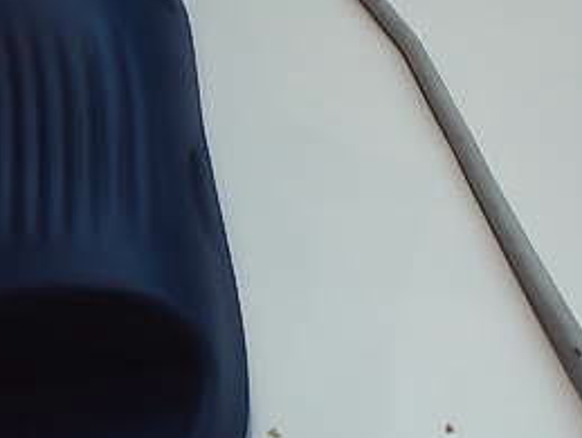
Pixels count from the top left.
From where this photo was taken, how far away is the point at (39,425)?
Options: 4.4 in | 9.3 in

9.3 in

How far does the point at (171,117) lie from the point of view of this shot?
Options: 6.9 in | 10.5 in

10.5 in

Is the point at (576,427) less than 20 in from the camera?
Options: Yes | No

Yes

